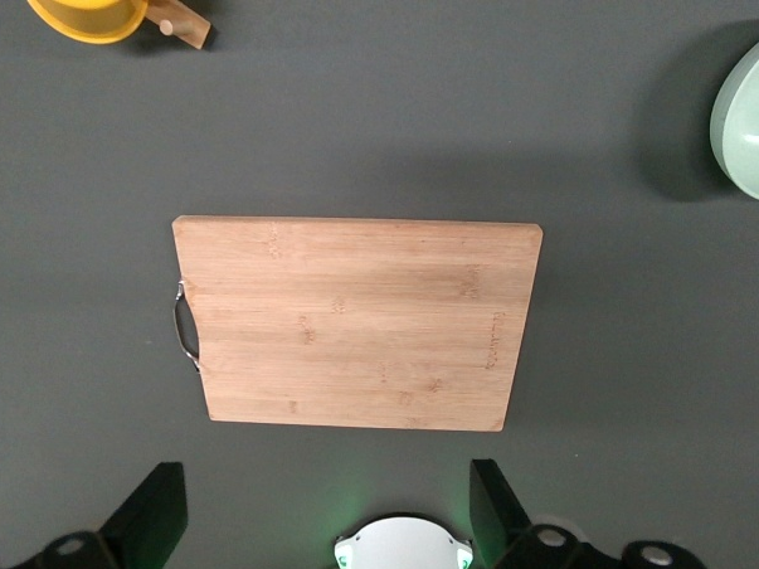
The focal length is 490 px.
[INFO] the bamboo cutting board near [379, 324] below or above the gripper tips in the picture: Above.
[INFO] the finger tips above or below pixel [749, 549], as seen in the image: Above.
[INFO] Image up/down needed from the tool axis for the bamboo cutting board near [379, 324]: Up.
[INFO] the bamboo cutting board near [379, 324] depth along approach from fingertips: 12.5 inches.
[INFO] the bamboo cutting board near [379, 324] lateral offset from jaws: Right by 1.1 inches.
